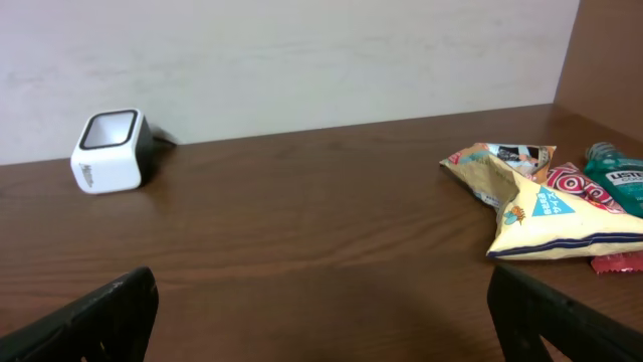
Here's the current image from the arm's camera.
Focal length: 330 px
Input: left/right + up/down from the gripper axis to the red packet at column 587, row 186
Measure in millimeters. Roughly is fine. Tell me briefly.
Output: Move the gripper 291 millimeters right and 82 millimeters down.
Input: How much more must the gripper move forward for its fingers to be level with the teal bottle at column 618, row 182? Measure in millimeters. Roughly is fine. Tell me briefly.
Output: It's 255 millimeters.
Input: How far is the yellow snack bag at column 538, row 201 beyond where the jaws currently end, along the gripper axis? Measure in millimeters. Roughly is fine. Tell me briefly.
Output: Roughly 177 millimeters ahead of the tips.
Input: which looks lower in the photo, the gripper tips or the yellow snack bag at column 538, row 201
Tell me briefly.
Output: In the photo, the gripper tips appear lower than the yellow snack bag at column 538, row 201.
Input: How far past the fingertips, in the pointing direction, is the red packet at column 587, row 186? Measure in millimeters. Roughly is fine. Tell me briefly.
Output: Around 247 millimeters to go.
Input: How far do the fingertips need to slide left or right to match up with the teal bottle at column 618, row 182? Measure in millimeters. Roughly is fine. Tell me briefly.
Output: 331 millimeters right or so.
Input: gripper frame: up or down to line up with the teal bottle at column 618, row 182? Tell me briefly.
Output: The gripper should go down.
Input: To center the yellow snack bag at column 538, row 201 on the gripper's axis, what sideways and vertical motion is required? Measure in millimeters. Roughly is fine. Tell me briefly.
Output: Move 189 millimeters right and 63 millimeters down.
